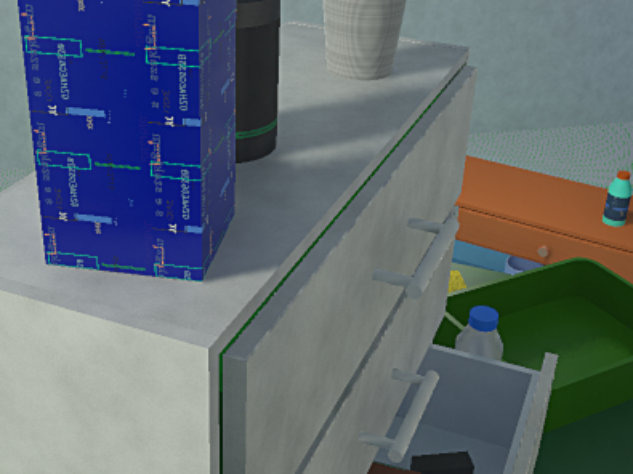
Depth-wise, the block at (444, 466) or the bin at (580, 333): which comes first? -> The block
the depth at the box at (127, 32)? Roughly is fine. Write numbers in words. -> Thirty-eight centimetres
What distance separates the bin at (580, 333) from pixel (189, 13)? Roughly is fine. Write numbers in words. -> Ninety centimetres
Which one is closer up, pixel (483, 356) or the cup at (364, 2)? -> The cup at (364, 2)
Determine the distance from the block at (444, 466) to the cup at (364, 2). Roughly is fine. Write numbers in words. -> Forty-seven centimetres
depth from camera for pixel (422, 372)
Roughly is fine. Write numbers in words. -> Ninety-five centimetres
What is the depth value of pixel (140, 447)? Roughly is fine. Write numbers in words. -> Forty-three centimetres
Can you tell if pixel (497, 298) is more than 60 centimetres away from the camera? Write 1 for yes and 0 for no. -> 1
